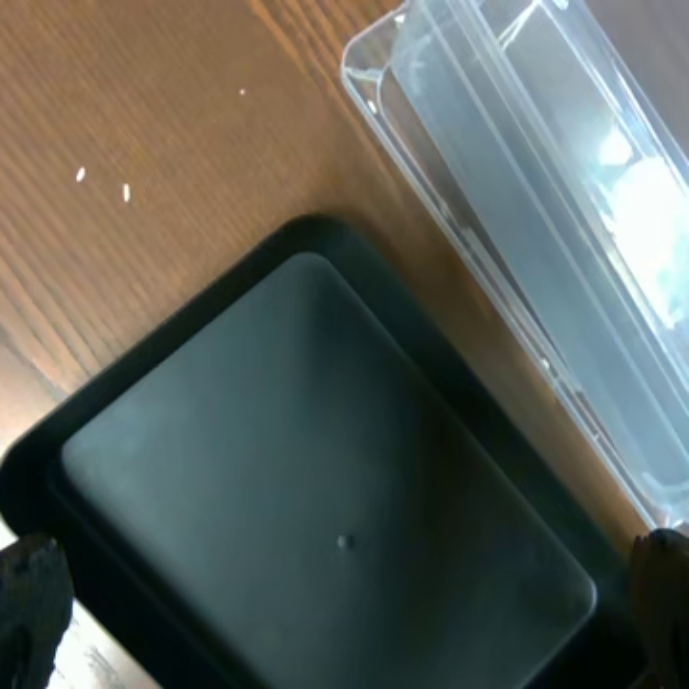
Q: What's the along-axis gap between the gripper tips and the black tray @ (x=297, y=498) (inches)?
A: Approximately 6.6 in.
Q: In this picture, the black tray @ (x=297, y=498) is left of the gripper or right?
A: Should be left.
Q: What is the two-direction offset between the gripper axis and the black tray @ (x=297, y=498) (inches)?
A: Move 0.9 in to the left and 5.0 in down.
